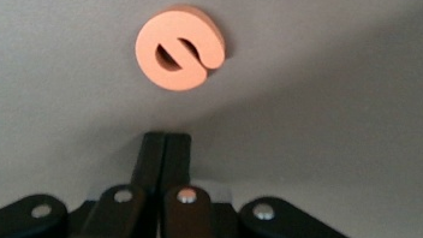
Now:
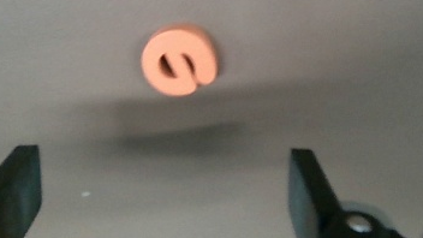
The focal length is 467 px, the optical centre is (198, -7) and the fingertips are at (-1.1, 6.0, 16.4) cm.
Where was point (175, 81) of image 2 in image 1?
[179, 73]
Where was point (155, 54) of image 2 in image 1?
[150, 44]
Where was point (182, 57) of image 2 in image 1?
[181, 42]
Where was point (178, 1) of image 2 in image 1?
out of view
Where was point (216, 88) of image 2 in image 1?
[232, 72]
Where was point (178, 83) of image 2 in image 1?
[183, 75]
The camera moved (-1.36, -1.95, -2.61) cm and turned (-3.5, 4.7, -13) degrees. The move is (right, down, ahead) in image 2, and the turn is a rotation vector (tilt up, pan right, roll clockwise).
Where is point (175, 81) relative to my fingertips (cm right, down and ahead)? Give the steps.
In image 1: (179, 73)
Lens distortion: small
With the camera's turn undone = (179, 73) rotated by (3.5, -4.7, 13) degrees = (127, 34)
Parallax in x = 127 − 175 = -48 px
Pixels from centre = 127 − 198 = -71 px
Depth = (focal length × move right − pixels from centre × move ahead) ÷ parallax = (467 × (-1.36) − (-71) × (-2.61)) ÷ (-48) = (-635.12 − 185.31) ÷ (-48) = -820.43 ÷ (-48) = 17.1 cm
Right of the camera = (x − centre x) × depth ÷ focal length = (175 − 198) × 17.1 ÷ 467 = -0.8 cm
Down from the camera = (y − centre y) × depth ÷ focal length = (81 − (-7)) × 17.1 ÷ 467 = 3.2 cm
From the fingertips = (right, down, depth) − fingertips = (-0.8, 3.2, 17.1) − (-1.1, 6.0, 16.4) = (0.3, -2.8, 0.7) cm
Between the fingers? no
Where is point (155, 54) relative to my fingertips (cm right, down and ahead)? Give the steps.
In image 1: (150, 44)
Lens distortion: small
With the camera's turn undone = (150, 44) rotated by (3.5, -4.7, 13) degrees = (104, -1)
Parallax in y = -1 − 54 = -55 px
Pixels from centre = -1 − (-7) = 6 px
Depth = (focal length × move down − pixels from centre × move ahead) ÷ parallax = (467 × (-1.95) − 6 × (-2.61)) ÷ (-55) = (-910.65 − (-15.66)) ÷ (-55) = -894.99 ÷ (-55) = 16.3 cm
Right of the camera = (x − centre x) × depth ÷ focal length = (155 − 198) × 16.3 ÷ 467 = -1.5 cm
Down from the camera = (y − centre y) × depth ÷ focal length = (54 − (-7)) × 16.3 ÷ 467 = 2.1 cm
From the fingertips = (right, down, depth) − fingertips = (-1.5, 2.1, 16.3) − (-1.1, 6.0, 16.4) = (-0.4, -3.9, -0.1) cm
Between the fingers? no
